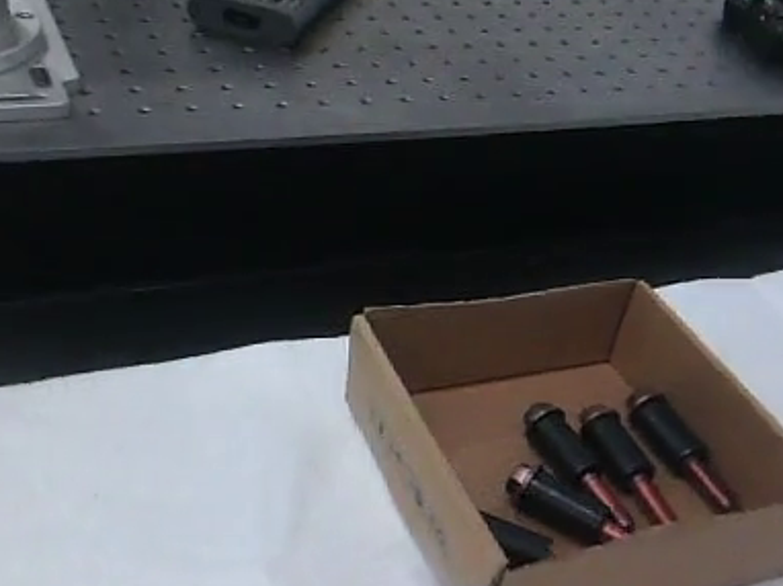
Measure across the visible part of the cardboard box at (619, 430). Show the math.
Physical size ≈ 16.5 cm
Edges: (392, 492), (748, 395)
Size in pixels = √((748 - 392)² + (492 - 395)²) = 369 px
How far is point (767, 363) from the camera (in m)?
0.571
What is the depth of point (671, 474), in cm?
47.4
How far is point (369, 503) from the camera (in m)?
0.436
